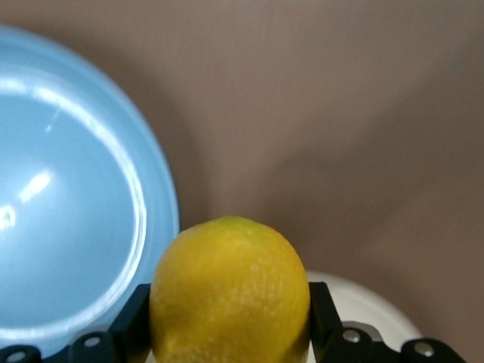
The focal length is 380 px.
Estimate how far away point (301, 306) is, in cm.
12.8
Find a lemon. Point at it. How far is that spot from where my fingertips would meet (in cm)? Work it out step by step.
Where the fingertips would meet: at (232, 296), depth ≈ 16.4 cm
Lemon: at (231, 303), depth ≈ 11.7 cm
Forward = object depth − fingertip depth = 11.7 − 16.4 = -4.7 cm
Right of the fingertips ≈ 0.3 cm
Down from the fingertips ≈ -1.5 cm
Straight-line distance = √(forward² + right² + down²) = √((-4.7)² + 0.3² + (-1.5)²) = 4.9 cm
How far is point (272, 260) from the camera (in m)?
0.129
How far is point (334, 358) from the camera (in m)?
0.100
